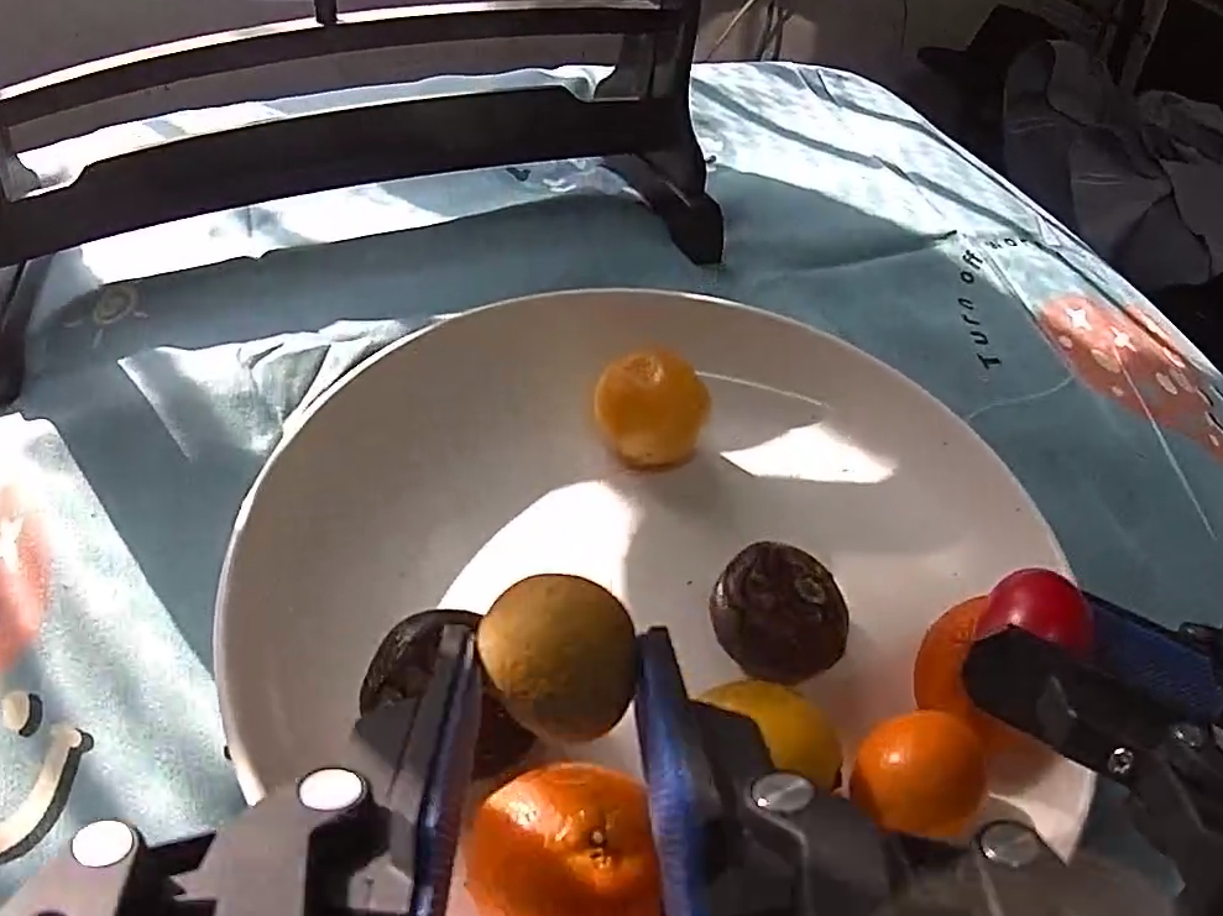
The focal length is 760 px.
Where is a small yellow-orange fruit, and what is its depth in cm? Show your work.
Pixel: (649, 407)
Edges: (637, 351), (669, 468)
Span in the image = √((669 − 637)² + (468 − 351)²) = 121 px
True span ≈ 4.0 cm
Distance from the camera = focal length × true span / span in the image = 760 × 4.0 / 121 = 25.1 cm
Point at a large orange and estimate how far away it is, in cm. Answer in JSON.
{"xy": [564, 863], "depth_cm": 13.2}
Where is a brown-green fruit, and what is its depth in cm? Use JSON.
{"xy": [558, 658], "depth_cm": 11.2}
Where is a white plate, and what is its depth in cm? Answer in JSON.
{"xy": [353, 486], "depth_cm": 22.5}
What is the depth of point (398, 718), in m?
0.096
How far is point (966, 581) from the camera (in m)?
0.232
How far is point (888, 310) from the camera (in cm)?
33.8
